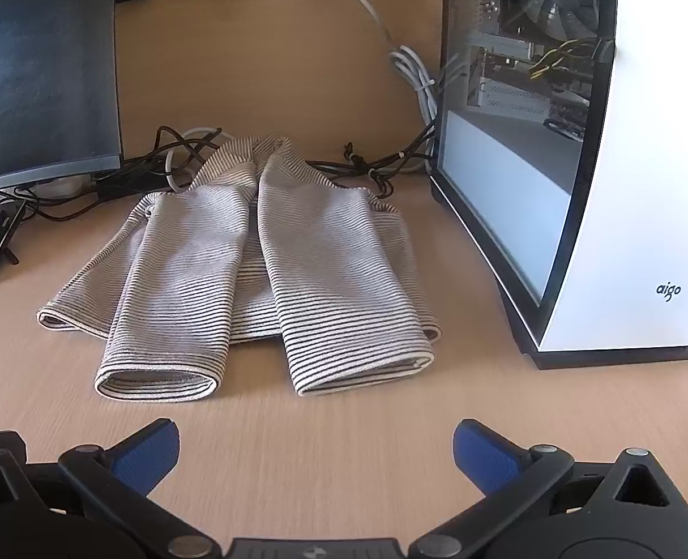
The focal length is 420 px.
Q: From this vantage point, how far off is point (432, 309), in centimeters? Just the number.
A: 34.3
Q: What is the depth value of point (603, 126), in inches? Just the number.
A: 7.2
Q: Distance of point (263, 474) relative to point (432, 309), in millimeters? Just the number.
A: 198
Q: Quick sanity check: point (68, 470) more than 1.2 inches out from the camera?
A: Yes
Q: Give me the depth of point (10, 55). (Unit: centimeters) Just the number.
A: 30.3
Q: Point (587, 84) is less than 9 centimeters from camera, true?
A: No
